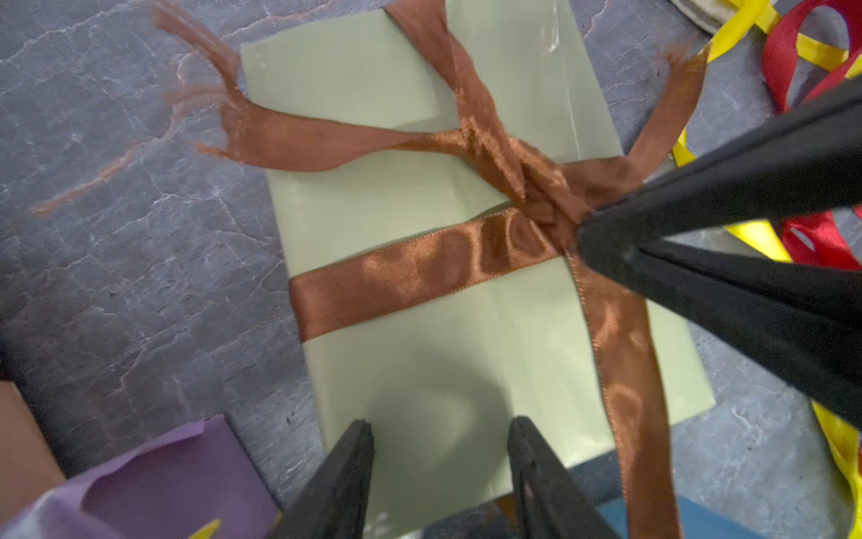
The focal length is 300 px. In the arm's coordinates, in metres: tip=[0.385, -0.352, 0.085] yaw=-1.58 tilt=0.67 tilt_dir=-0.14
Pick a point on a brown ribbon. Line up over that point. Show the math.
Brown ribbon: at (420, 270)
Spot straight below the gripper: (434, 436)
Offset right in the image ≈ -0.005 m
Offset up in the image ≈ 0.049 m
Image right, in the arm's axes = (cos(yaw), sin(yaw)) = (cos(-1.58), sin(-1.58)) = (-0.009, -1.000)
Image up, in the arm's axes = (-sin(yaw), cos(yaw)) = (1.000, -0.009)
Move = offset right × image right + offset up × image up = -0.005 × (-0.009, -1.000) + 0.049 × (1.000, -0.009) = (0.049, 0.005) m
New position = tip + move = (0.385, -0.352) + (0.049, 0.005) = (0.434, -0.347) m
Distance to move = √(0.049² + 0.005²) = 0.049 m
Lined up already (within 0.02 m)? 0.049 ≥ 0.02, so no
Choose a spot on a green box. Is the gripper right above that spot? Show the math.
Green box: at (420, 364)
Spot straight below the gripper: (434, 436)
Offset right in the image ≈ -0.005 m
Offset up in the image ≈ 0.020 m
Image right, in the arm's axes = (cos(yaw), sin(yaw)) = (cos(-1.58), sin(-1.58)) = (-0.009, -1.000)
Image up, in the arm's axes = (-sin(yaw), cos(yaw)) = (1.000, -0.009)
Move = offset right × image right + offset up × image up = -0.005 × (-0.009, -1.000) + 0.020 × (1.000, -0.009) = (0.020, 0.005) m
New position = tip + move = (0.385, -0.352) + (0.020, 0.005) = (0.405, -0.347) m
Distance to move = √(0.020² + 0.005²) = 0.021 m
Lined up (within 0.02 m)? 0.021 ≥ 0.02, so no
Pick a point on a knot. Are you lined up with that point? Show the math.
Knot: at (536, 196)
Spot straight below the gripper: (434, 436)
Offset right in the image ≈ 0.034 m
Offset up in the image ≈ 0.073 m
Image right, in the arm's axes = (cos(yaw), sin(yaw)) = (cos(-1.58), sin(-1.58)) = (-0.009, -1.000)
Image up, in the arm's axes = (-sin(yaw), cos(yaw)) = (1.000, -0.009)
Move = offset right × image right + offset up × image up = 0.034 × (-0.009, -1.000) + 0.073 × (1.000, -0.009) = (0.073, -0.035) m
New position = tip + move = (0.385, -0.352) + (0.073, -0.035) = (0.458, -0.387) m
Distance to move = √(0.073² + (-0.035)²) = 0.081 m
Lined up (within 0.02 m)? 0.081 ≥ 0.02, so no
